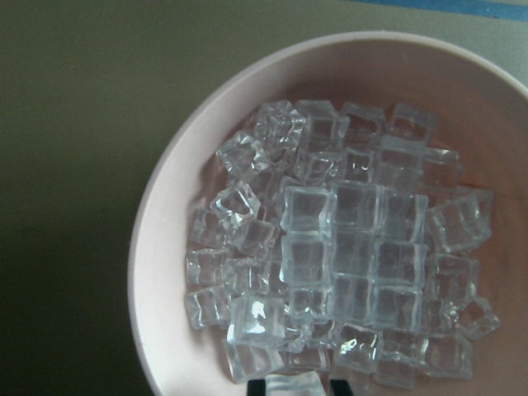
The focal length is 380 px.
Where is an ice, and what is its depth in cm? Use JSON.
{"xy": [250, 362], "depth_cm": 19.8}
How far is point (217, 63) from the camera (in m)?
0.24
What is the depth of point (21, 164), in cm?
24.0
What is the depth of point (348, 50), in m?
0.16
